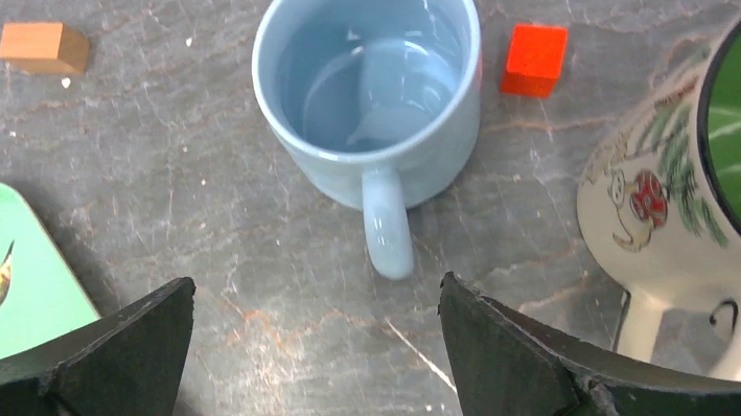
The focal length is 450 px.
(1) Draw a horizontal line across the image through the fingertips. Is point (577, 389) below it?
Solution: Yes.
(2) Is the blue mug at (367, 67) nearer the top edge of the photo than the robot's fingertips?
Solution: Yes.
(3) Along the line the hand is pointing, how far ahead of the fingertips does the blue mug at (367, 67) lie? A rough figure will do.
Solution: Roughly 16cm.
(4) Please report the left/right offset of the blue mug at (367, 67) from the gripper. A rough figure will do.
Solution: Approximately 3cm right.
